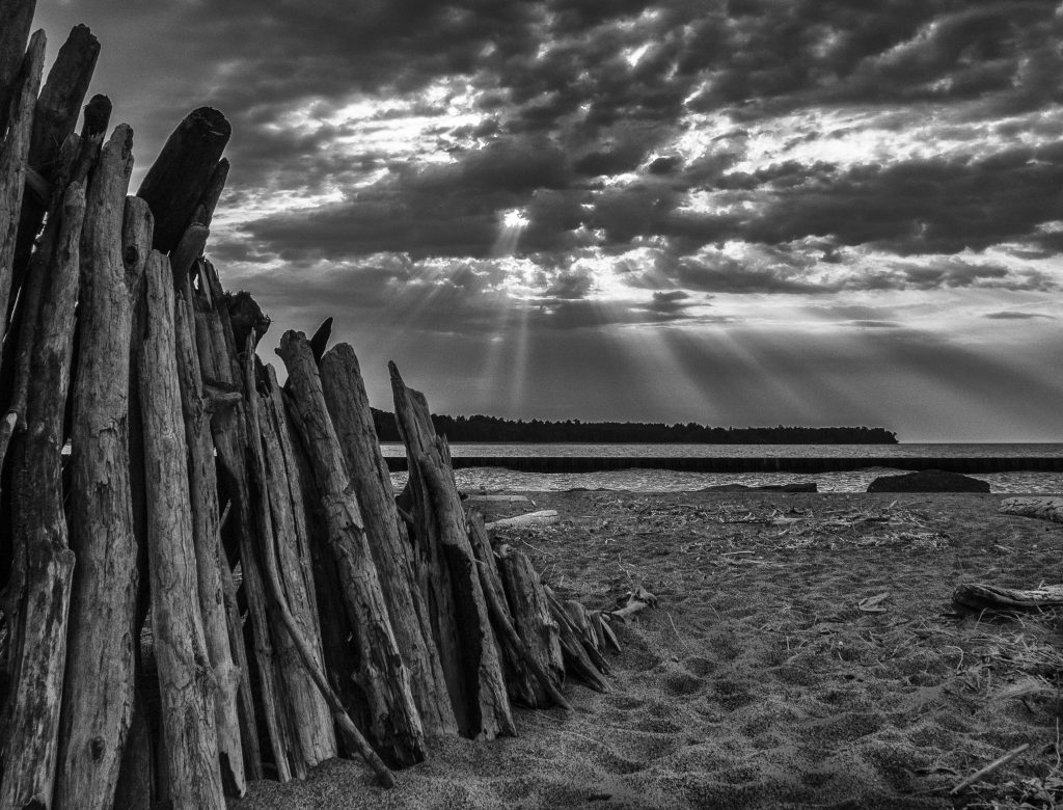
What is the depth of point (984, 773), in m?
3.246
